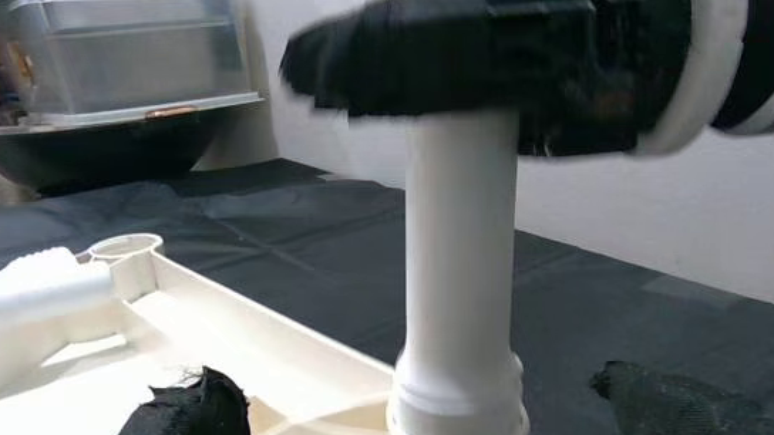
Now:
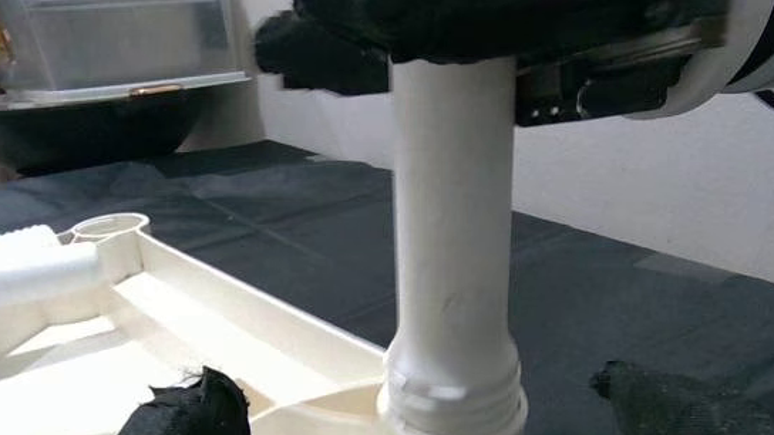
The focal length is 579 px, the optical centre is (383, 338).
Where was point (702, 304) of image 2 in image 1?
[708, 327]
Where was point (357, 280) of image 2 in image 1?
[367, 301]
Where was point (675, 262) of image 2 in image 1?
[681, 284]
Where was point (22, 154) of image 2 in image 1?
[41, 175]
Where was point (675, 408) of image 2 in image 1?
on the gripper
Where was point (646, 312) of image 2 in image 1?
[653, 334]
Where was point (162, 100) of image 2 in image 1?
[178, 122]
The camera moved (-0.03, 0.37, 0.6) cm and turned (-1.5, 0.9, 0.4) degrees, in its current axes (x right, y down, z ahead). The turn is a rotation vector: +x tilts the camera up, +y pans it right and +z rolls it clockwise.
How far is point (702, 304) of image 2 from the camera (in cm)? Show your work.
Match in image 1: (708, 327)
Lens distortion: small
With the camera's turn undone = (708, 327) rotated by (1.5, -0.9, -0.4) degrees = (696, 310)
Parallax in x = 696 − 702 = -6 px, too small to triangulate
Estimated depth ≈ 38.0 cm
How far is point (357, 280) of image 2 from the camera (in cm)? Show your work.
Match in image 1: (367, 301)
Lens distortion: small
With the camera's turn undone = (367, 301) rotated by (1.5, -0.9, -0.4) degrees = (358, 286)
Parallax in y = 286 − 280 = 6 px, too small to triangulate
Estimated depth ≈ 42.1 cm
